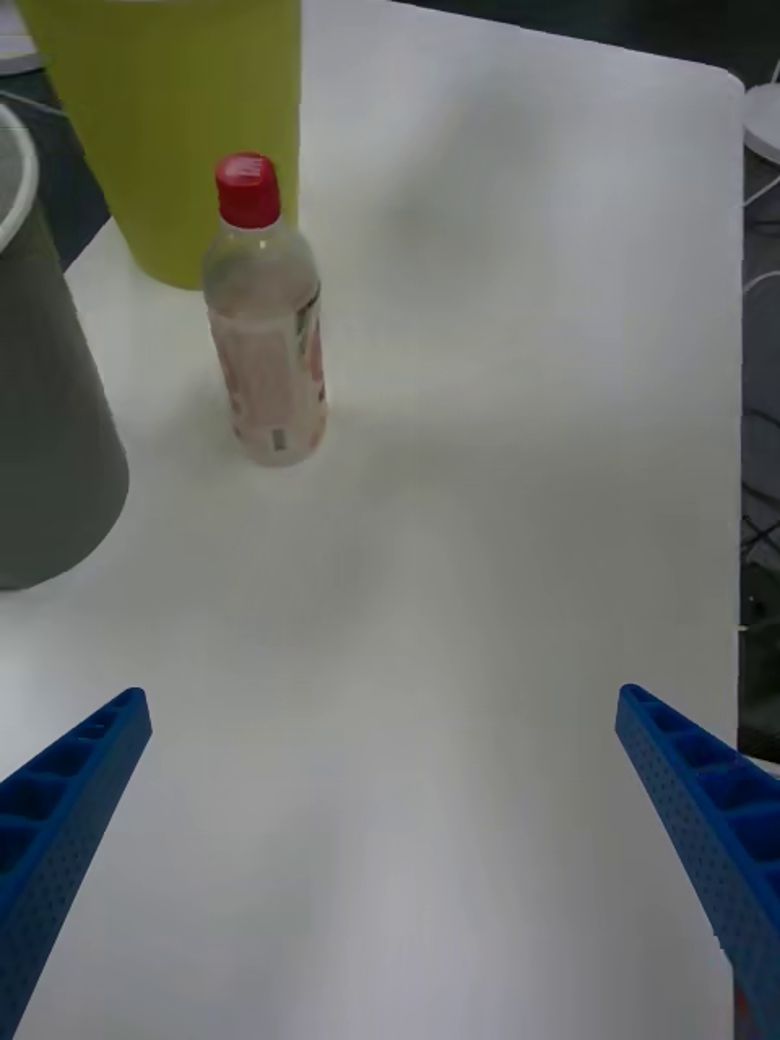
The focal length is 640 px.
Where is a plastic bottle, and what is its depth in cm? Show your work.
Position in the image: (267, 316)
Opposite edges: (210, 321), (320, 298)
Size in pixels = √((320 − 210)² + (321 − 298)²) = 112 px
Real size ≈ 6.5 cm
Distance = focal length × real size ÷ size in pixels = 640 × 6.5 ÷ 112 = 37.1 cm
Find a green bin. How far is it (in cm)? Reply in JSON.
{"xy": [177, 129], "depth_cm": 43.2}
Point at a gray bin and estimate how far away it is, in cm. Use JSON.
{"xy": [41, 437], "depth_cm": 33.7}
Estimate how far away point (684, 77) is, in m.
0.809
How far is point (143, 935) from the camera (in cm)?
33.0
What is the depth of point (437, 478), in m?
0.479
